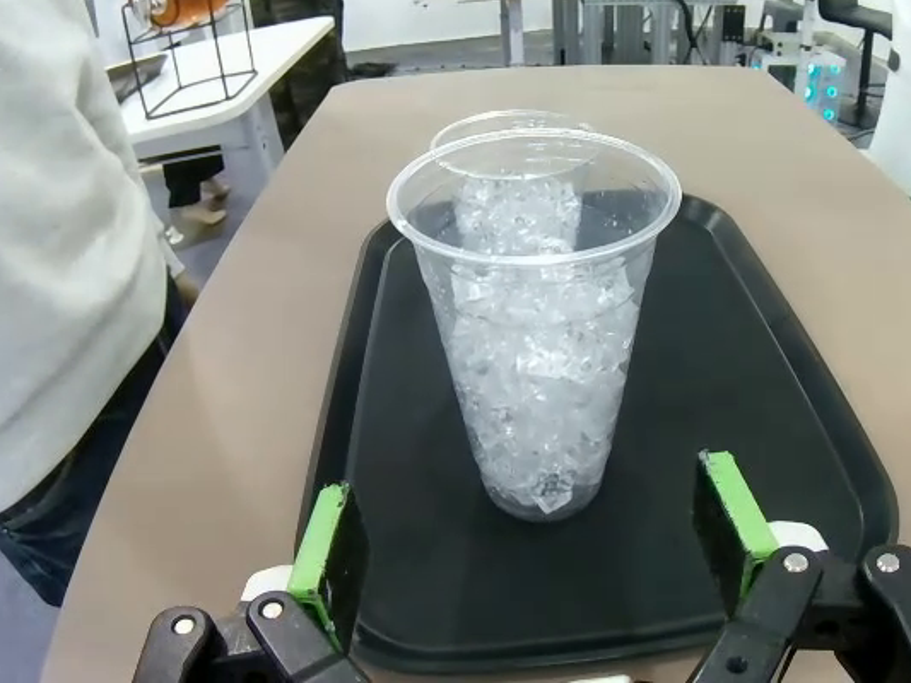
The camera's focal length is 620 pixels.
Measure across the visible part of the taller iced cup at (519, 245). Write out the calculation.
Actual size ~ 12.3 cm
Edges: (467, 434), (553, 128)
Apparent size = sqrt((553 - 467)**2 + (434 - 128)**2) = 318 px
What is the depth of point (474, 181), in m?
0.223
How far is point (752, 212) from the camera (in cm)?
47.3
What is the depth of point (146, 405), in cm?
31.7
